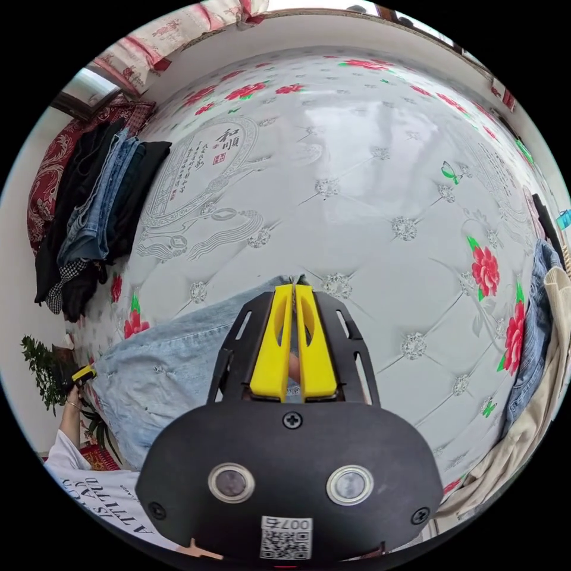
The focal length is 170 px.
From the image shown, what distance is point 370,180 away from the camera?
0.563ft

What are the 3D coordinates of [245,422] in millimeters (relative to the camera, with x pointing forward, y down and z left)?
(44, 42, 14)

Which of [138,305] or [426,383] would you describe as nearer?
[426,383]

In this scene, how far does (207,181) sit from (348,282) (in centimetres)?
28.0

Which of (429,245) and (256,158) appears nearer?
(429,245)

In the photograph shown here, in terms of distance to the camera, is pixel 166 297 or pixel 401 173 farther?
pixel 166 297

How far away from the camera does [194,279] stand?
0.708 ft

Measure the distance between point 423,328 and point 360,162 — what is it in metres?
0.224

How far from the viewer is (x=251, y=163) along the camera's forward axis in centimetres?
21.4

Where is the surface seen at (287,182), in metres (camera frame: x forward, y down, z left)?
(0.196, -0.147, 0.002)

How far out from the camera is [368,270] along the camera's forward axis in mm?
166

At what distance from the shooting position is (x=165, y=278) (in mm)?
232

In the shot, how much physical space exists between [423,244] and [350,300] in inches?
4.50

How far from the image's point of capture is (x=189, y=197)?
0.782 ft

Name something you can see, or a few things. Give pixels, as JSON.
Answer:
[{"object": "jeans", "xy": [172, 356]}]

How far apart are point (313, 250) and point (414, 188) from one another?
0.168 meters

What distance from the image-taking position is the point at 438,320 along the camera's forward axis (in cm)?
14.3

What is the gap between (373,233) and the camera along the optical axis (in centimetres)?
16.7
